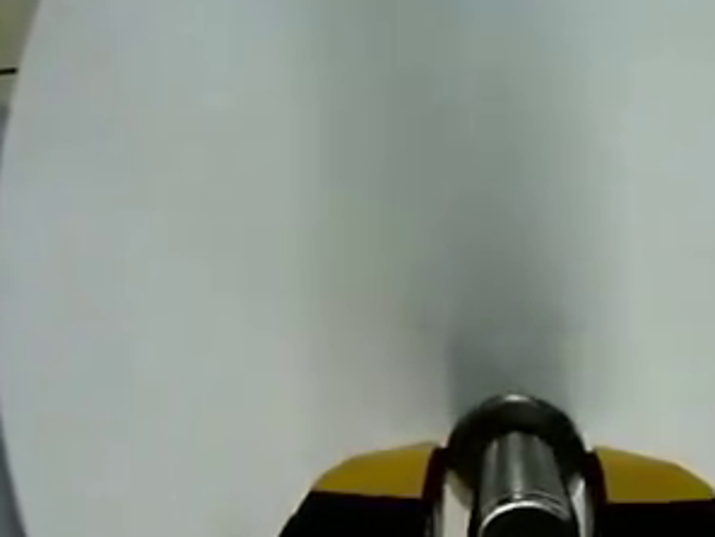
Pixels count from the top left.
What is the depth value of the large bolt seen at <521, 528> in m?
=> Approx. 0.073 metres
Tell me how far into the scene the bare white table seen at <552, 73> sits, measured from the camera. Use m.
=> Approx. 0.141 metres
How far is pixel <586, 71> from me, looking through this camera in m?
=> Approx. 0.138 metres
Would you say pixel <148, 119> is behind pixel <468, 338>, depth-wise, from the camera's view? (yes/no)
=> Yes
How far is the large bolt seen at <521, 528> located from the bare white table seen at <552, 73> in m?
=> Approx. 0.128 metres
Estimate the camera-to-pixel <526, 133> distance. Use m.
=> Approx. 0.141 metres
